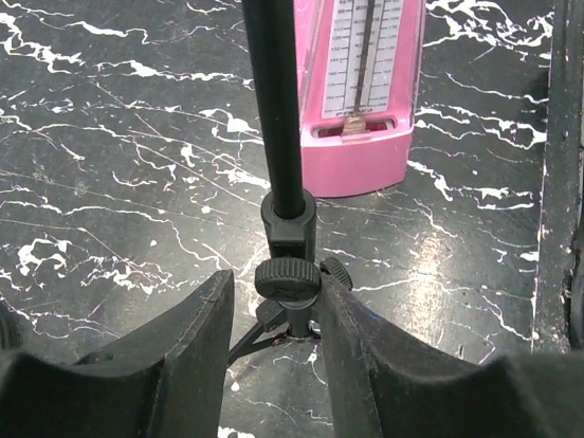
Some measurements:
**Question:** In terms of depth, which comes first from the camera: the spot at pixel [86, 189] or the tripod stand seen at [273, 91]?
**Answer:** the tripod stand seen at [273, 91]

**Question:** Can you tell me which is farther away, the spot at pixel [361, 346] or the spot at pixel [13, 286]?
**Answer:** the spot at pixel [13, 286]

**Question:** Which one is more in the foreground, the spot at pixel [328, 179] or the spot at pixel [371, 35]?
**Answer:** the spot at pixel [371, 35]

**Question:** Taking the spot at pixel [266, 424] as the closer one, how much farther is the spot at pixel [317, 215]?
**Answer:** approx. 0.052 metres

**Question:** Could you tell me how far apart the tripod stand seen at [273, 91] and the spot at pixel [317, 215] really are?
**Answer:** approx. 0.232 metres

